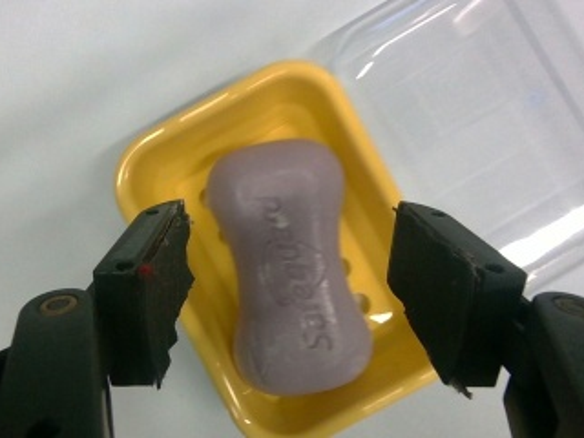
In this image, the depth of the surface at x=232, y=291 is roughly 16.5 centimeters.
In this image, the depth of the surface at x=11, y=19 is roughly 16.9 centimeters.
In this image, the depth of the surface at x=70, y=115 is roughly 17.1 centimeters.
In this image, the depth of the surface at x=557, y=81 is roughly 18.8 centimeters.
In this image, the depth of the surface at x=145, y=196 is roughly 14.8 centimeters.
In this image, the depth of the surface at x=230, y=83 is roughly 17.6 centimeters.
